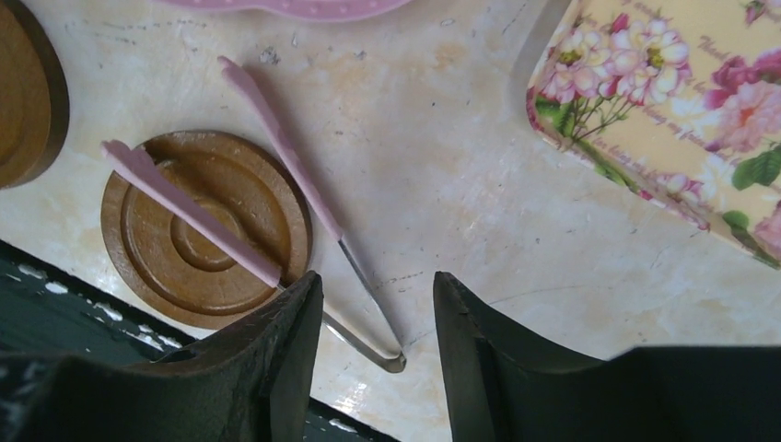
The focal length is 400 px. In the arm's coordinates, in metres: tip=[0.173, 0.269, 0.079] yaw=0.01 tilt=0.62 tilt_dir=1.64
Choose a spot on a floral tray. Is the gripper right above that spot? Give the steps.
Floral tray: at (655, 89)
Going straight down, the gripper lands at: (387, 231)
Gap right in the image: about 0.125 m
Gap up in the image: about 0.073 m
Image right, in the arm's axes = (cos(yaw), sin(yaw)) = (cos(0.01), sin(0.01)) = (1.000, 0.010)
Image up, in the arm's axes = (-sin(yaw), cos(yaw)) = (-0.010, 1.000)
Move = gap right * image right + gap up * image up = 0.125 * (1.000, 0.010) + 0.073 * (-0.010, 1.000) = (0.124, 0.074) m
Goal = tip + move = (0.173, 0.269) + (0.124, 0.074) = (0.297, 0.343) m
Length of the move = sqrt(0.124^2 + 0.074^2) = 0.144 m
Lined up (within 0.02 m)? 0.144 >= 0.02, so no
